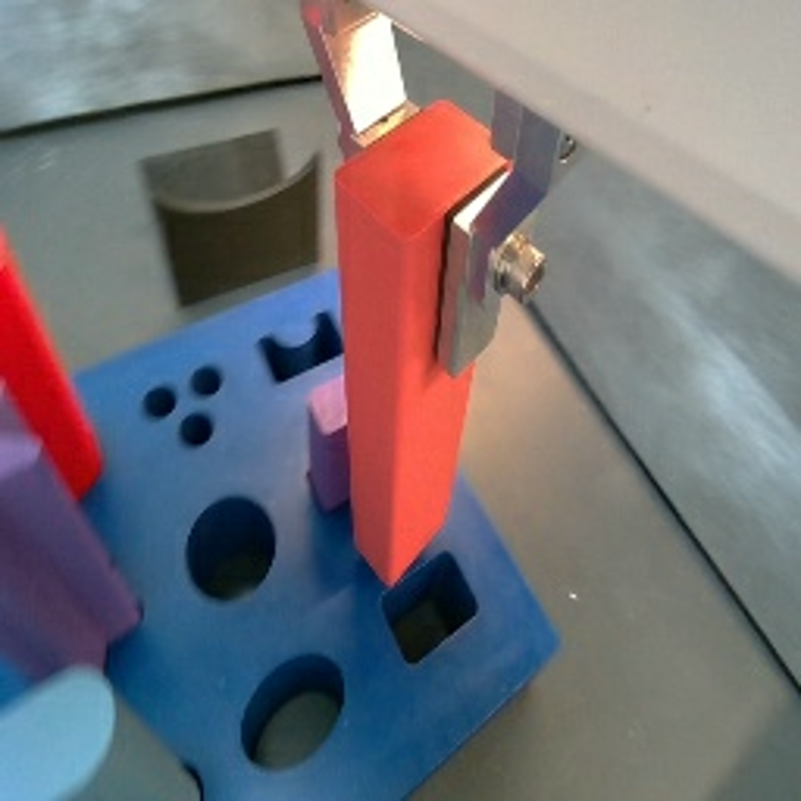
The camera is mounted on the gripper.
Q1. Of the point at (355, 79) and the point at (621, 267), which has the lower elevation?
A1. point at (621, 267)

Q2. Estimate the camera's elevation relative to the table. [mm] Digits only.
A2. 277

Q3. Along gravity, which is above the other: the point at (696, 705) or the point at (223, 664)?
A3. point at (223, 664)

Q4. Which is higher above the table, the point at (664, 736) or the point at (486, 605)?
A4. point at (486, 605)

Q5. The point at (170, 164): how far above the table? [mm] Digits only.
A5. 31

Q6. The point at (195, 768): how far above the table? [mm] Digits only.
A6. 48

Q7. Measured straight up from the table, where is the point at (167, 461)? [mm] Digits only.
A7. 50

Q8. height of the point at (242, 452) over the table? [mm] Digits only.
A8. 49

